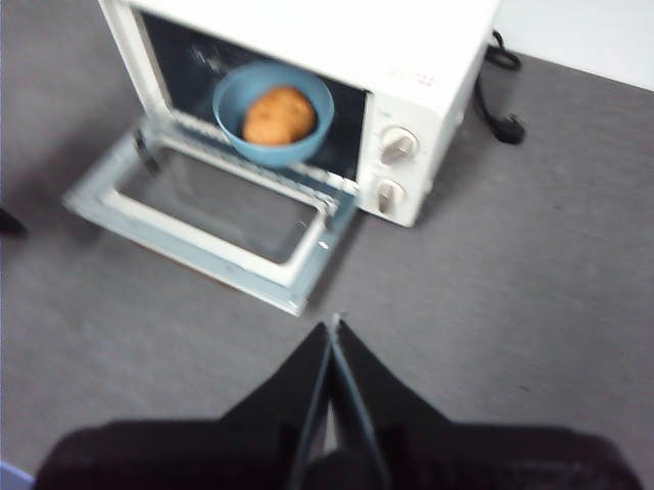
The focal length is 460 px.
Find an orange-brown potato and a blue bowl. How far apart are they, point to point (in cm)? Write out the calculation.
Orange-brown potato: pixel (280, 117), depth ~ 45.9 cm
Blue bowl: pixel (250, 81), depth ~ 49.1 cm
Gap in the image plane ~ 5.9 cm
Depth gap = 49.1 - 45.9 = 3.2 cm
Straight-line distance = sqrt(gap in the image plane**2 + depth gap**2) = sqrt(5.9**2 + 3.2**2) = 6.7 cm
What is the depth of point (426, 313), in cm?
51.1
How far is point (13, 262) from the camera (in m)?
0.520
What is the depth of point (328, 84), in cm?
49.1
